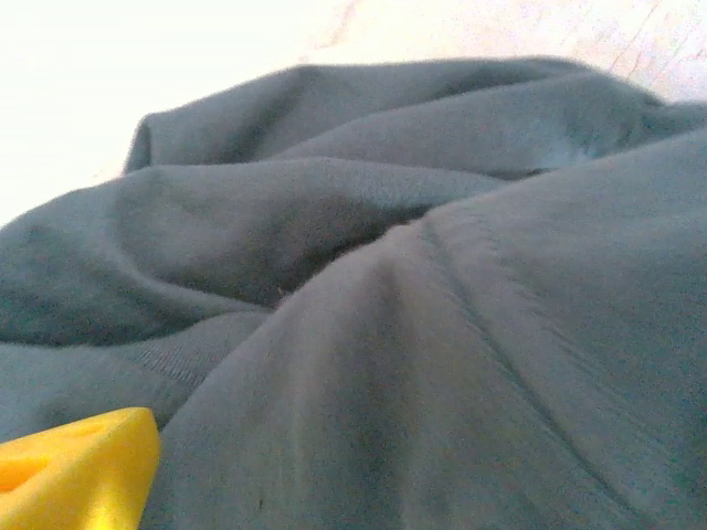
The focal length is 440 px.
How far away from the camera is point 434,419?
0.066m

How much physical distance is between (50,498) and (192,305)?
0.237 ft

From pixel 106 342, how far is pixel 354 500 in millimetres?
96

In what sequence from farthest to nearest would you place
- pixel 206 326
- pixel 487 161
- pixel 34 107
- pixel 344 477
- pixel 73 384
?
pixel 34 107
pixel 487 161
pixel 206 326
pixel 73 384
pixel 344 477

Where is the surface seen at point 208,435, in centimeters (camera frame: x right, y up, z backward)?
(-2.9, -3.5, -8.9)

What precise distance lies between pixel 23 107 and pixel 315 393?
188mm

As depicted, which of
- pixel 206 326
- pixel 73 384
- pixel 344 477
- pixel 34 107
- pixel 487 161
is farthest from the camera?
pixel 34 107

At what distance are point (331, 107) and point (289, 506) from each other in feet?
0.431

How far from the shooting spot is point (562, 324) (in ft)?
0.212

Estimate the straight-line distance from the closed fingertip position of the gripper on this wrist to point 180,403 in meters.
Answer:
0.043

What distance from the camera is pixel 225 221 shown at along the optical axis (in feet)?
0.437

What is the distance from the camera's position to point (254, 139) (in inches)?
6.12

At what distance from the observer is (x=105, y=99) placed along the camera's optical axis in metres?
0.184

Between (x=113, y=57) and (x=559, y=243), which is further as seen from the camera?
(x=113, y=57)

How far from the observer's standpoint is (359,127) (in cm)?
14.7

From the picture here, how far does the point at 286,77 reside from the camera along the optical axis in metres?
0.159

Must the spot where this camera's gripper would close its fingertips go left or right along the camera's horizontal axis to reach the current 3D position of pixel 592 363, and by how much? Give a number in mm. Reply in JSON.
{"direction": "right", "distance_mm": 34}

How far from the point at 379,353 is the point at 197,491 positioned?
0.050m

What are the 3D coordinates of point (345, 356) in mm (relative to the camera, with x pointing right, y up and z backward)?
(0, -16, -75)

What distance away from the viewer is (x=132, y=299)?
0.128 metres

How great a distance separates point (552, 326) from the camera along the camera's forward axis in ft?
0.212

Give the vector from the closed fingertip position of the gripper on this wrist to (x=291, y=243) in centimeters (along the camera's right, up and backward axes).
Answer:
(-1.9, 4.2, -4.5)

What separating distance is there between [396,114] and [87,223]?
103mm

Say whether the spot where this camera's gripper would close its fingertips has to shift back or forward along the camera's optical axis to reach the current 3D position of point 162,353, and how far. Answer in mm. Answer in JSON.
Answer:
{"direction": "forward", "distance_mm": 20}

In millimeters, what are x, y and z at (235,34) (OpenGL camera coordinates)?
(-50, 105, -195)

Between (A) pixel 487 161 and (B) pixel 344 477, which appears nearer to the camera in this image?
(B) pixel 344 477

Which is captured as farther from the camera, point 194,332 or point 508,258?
point 194,332
